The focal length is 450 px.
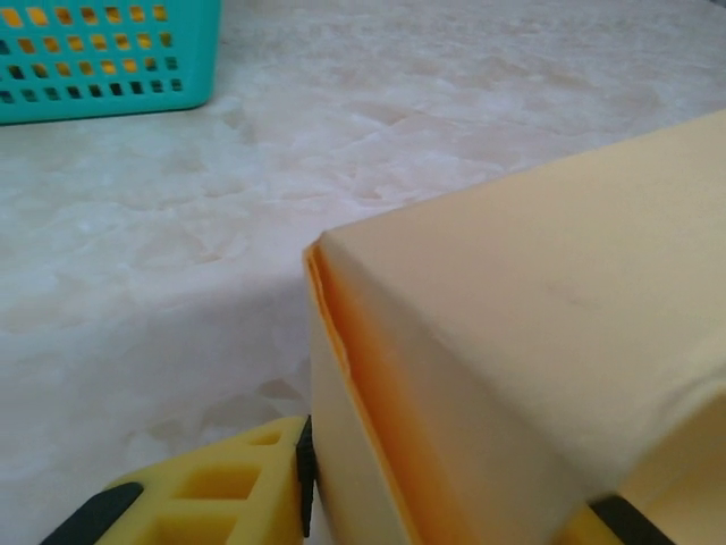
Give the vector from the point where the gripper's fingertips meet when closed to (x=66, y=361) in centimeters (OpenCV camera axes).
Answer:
(-10.2, -0.5, 6.0)

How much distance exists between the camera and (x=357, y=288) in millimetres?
81

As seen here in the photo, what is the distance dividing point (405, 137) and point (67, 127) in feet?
0.640

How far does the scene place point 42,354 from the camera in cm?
15.5

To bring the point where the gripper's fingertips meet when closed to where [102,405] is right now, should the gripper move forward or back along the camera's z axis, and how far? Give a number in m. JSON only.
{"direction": "forward", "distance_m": 0.051}

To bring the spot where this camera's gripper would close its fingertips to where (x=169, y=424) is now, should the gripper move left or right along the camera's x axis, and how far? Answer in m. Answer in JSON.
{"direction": "left", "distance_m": 0.060}

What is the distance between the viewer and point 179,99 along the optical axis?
260mm

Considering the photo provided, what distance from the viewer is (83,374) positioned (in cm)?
15.2

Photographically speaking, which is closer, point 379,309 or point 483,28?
point 379,309

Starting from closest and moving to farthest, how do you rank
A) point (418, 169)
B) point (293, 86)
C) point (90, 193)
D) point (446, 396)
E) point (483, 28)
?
point (446, 396) → point (90, 193) → point (418, 169) → point (293, 86) → point (483, 28)

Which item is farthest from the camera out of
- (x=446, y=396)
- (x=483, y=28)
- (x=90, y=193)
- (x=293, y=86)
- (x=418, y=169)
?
(x=483, y=28)

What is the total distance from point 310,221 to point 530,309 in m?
0.150

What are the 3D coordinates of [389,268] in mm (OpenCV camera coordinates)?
(6, -1, 81)

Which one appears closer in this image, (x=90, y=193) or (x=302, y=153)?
(x=90, y=193)

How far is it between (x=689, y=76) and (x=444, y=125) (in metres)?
0.251

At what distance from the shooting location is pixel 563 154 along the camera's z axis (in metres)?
0.272

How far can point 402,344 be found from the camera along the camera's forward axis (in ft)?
0.243

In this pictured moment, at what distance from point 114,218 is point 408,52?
0.876ft

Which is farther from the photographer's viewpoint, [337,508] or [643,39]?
[643,39]

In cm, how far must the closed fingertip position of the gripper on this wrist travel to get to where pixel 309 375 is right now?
6.7

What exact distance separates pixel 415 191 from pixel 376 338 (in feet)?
0.557

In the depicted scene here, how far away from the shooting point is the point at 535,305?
75mm

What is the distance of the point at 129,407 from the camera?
0.145 m

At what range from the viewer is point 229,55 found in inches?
13.04

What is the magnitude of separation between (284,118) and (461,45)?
196mm

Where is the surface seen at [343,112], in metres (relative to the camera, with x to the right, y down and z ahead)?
(-0.008, -0.104, 0.285)

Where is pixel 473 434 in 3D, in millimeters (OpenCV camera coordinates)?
(17, 23, 64)
